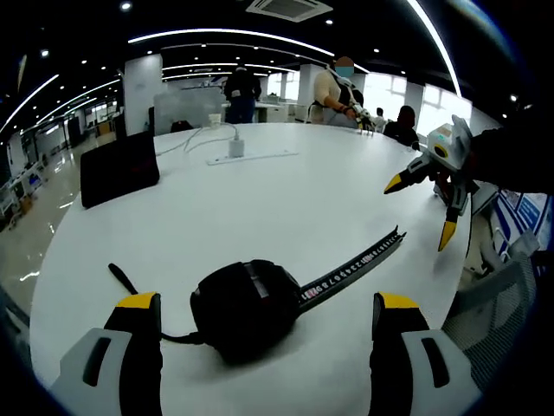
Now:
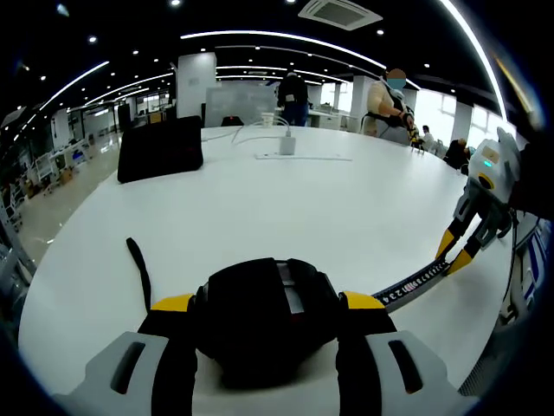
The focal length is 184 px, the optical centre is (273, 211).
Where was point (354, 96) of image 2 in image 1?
[301, 84]
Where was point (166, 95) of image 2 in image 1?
[114, 103]
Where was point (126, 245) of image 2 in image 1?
[110, 271]
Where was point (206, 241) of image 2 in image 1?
[180, 254]
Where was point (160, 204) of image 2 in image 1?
[129, 225]
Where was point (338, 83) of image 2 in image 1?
[285, 73]
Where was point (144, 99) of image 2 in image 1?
[93, 109]
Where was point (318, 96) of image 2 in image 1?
[265, 87]
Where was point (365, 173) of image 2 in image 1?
[314, 165]
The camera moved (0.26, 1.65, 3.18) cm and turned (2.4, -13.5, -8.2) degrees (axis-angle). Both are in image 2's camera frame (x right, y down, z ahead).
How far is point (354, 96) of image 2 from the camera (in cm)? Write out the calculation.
In image 1: (301, 84)
Lens distortion: too large to triangulate
Estimated depth ~ 505.2 cm
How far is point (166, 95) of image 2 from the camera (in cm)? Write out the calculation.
In image 1: (114, 103)
Lens distortion: too large to triangulate
Estimated depth ~ 406.6 cm
